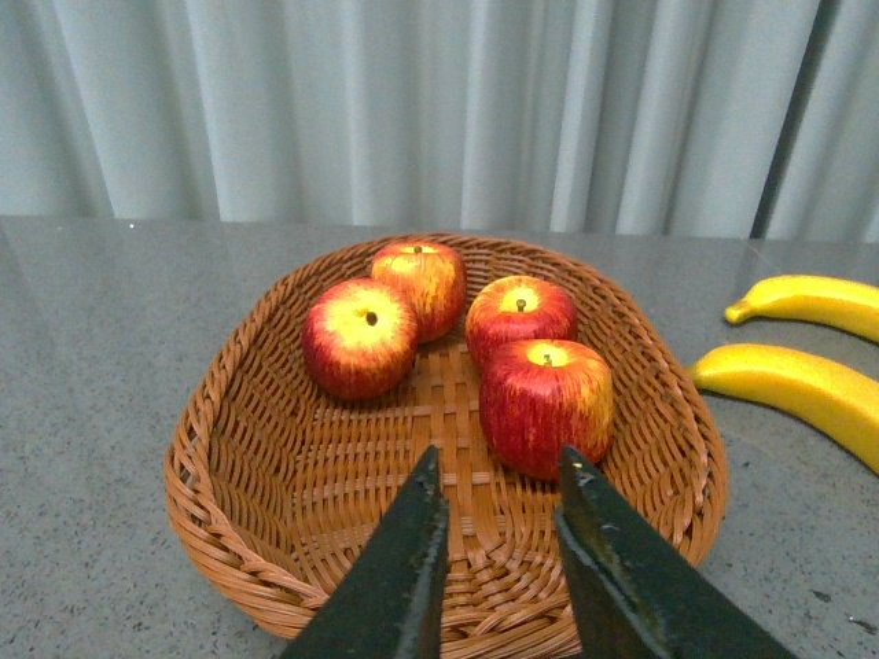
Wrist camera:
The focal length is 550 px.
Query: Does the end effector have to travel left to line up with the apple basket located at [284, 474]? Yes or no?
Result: yes
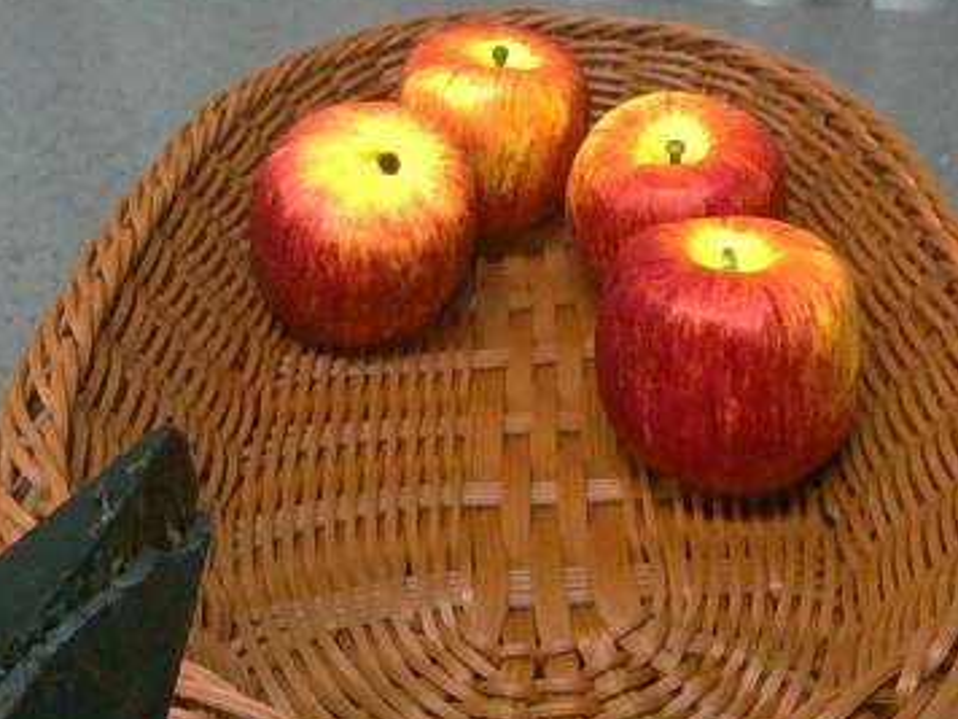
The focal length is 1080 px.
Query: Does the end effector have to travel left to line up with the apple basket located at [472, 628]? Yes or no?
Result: yes
